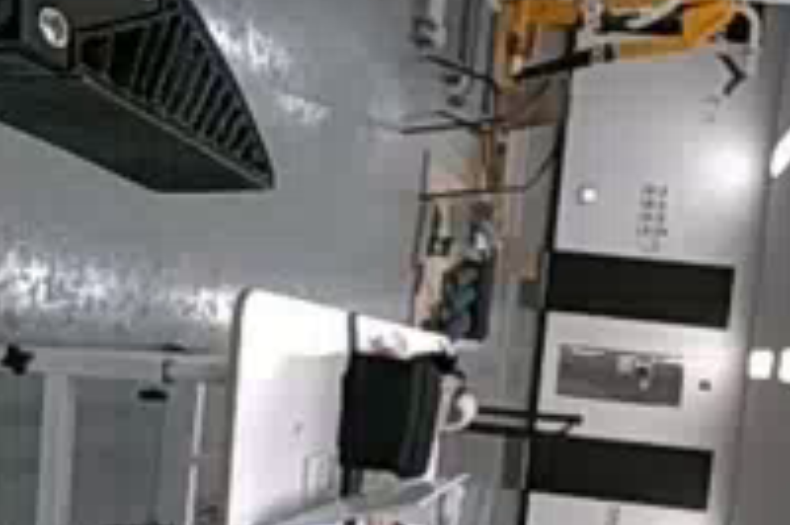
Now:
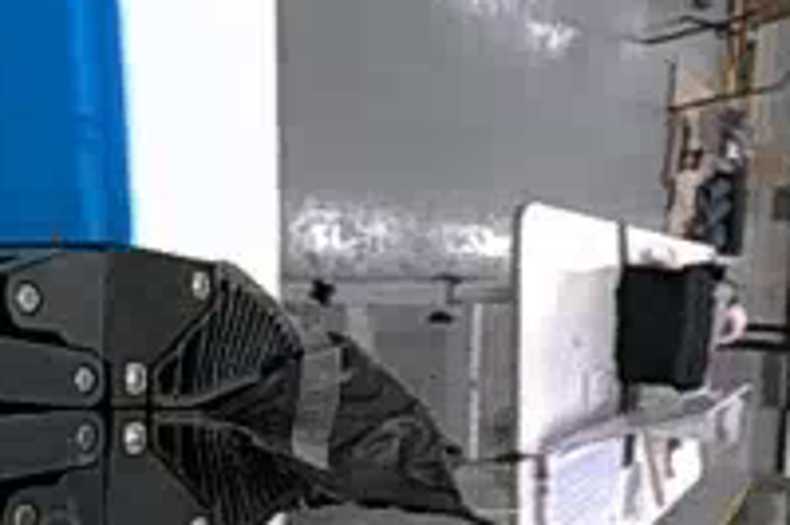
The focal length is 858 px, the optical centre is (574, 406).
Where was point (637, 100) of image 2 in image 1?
[390, 185]
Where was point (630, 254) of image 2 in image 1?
[359, 342]
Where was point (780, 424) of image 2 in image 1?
[520, 505]
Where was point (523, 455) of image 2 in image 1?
out of view
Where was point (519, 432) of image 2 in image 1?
[228, 516]
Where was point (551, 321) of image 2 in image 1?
[270, 405]
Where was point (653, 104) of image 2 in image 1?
[406, 190]
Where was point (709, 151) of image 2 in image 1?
[458, 240]
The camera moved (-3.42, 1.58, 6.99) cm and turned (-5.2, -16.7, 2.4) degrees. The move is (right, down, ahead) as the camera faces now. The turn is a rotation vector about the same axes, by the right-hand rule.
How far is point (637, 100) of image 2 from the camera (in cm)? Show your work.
Match in image 1: (390, 185)
Lens distortion: small
Corrected for the turn = (390, 185) rotated by (5.2, 16.7, -2.4) degrees = (631, 108)
Disparity in y = 108 - 100 = 8 px, too small to triangulate
Estimated depth ≈ 389.8 cm
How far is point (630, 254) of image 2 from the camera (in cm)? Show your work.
Match in image 1: (359, 342)
Lens distortion: small
Corrected for the turn = (359, 342) rotated by (5.2, 16.7, -2.4) degrees = (609, 269)
Disparity in x = 609 - 630 = -21 px
Pixels from centre = 609 - 574 = 35 px
Depth = (focal length × move right - pixels from centre × move ahead) / disparity = (858 × (-3.42) - 35 × 6.99) / (-21) = (-2934.36 - 244.65) / (-21) = -3179.01 / (-21) = 151.4 cm
